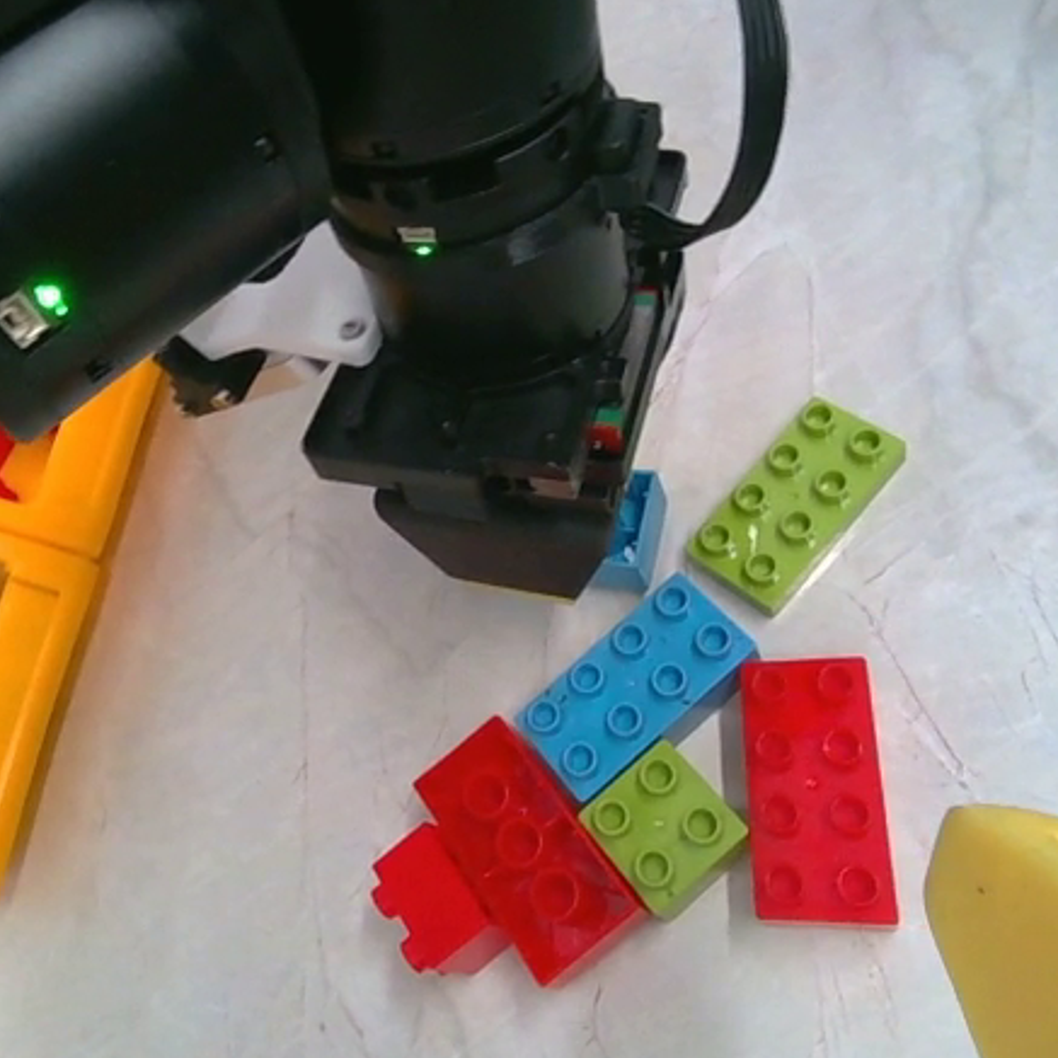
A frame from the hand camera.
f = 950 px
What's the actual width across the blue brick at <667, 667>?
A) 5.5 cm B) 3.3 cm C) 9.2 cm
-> B
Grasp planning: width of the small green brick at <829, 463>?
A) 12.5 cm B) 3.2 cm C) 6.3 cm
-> B
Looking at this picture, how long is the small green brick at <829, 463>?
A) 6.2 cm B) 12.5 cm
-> A
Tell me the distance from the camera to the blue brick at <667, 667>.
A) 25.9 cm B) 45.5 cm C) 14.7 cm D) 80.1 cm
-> A
